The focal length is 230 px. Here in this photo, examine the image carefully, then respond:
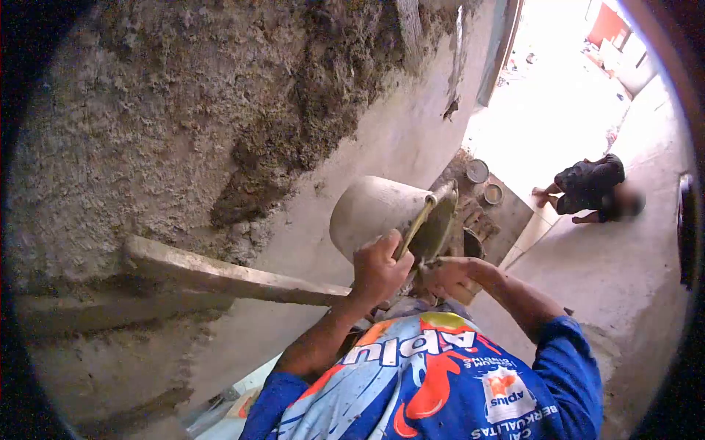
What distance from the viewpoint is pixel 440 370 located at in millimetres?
212

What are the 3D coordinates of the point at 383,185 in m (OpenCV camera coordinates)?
(0.066, -0.094, 0.437)

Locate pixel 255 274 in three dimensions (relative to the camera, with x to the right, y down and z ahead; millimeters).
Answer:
(-198, 88, 437)

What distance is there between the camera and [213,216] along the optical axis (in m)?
0.391

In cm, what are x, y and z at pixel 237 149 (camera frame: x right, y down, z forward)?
(-19.5, -14.4, 33.5)

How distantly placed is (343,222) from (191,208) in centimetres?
29.7

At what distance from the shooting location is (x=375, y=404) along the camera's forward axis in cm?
18.5

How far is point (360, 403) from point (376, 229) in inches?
10.76

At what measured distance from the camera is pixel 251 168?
382mm

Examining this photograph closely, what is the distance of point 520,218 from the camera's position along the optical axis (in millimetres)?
1747

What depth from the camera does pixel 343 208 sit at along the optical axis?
45.3cm

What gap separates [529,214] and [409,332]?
7.180ft

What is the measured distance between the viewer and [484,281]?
0.370m

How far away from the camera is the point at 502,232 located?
188.4cm

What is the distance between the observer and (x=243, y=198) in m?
0.416

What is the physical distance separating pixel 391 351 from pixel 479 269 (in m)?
0.225
